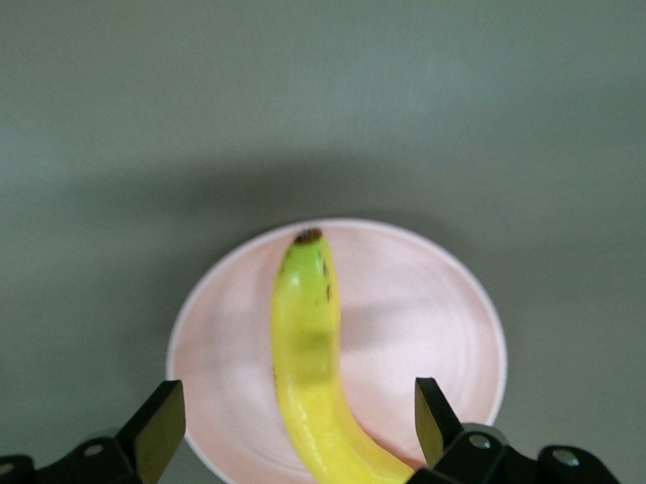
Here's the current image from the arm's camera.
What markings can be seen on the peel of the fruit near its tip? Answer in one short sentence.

It has a few small dark brown spots.

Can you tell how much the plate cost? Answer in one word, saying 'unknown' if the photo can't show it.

Unknown

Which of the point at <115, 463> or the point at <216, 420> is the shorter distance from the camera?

point at <115, 463>

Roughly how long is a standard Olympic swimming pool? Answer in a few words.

About 50 metres

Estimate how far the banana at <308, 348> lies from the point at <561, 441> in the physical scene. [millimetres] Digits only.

208

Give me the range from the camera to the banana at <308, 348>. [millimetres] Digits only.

198

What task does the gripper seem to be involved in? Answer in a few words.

Picking or placing a banana

